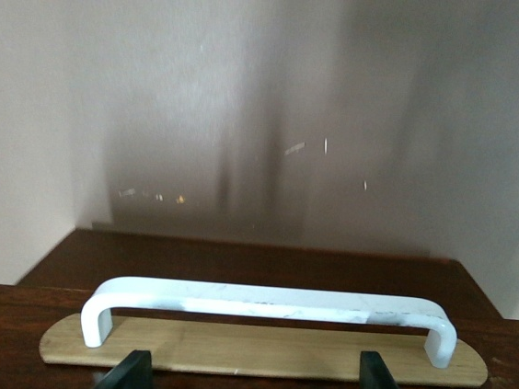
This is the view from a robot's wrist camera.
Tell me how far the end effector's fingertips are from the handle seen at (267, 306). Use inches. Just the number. 1.4
